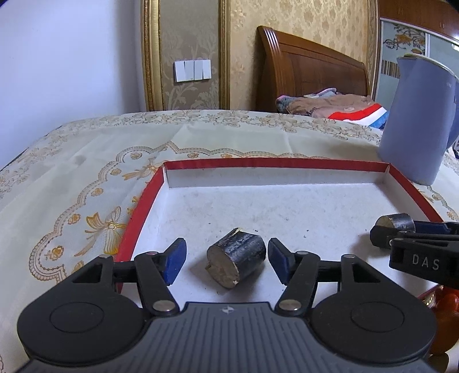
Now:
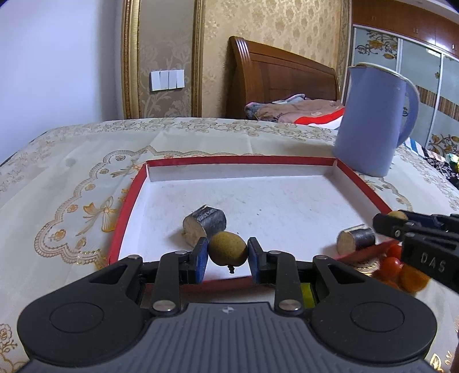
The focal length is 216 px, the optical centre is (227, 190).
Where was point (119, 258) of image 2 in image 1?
hidden
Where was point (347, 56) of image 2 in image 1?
[375, 50]
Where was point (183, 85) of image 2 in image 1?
[209, 76]
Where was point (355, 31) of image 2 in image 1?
[382, 24]
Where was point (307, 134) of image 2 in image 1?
[348, 132]
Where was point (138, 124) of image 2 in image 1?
[160, 116]
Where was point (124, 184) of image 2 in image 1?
[136, 191]
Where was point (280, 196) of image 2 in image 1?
[330, 211]
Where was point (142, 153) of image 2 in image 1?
[161, 151]
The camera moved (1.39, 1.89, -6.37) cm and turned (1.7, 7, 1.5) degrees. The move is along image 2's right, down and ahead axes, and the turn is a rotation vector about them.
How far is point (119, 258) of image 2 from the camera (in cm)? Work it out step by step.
Same point in image 1: hidden, so can't triangulate
Depth ≈ 16.6 cm
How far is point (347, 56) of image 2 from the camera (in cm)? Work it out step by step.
Same point in image 1: (375, 50)
Lens distortion: too large to triangulate
Depth ≈ 229.2 cm
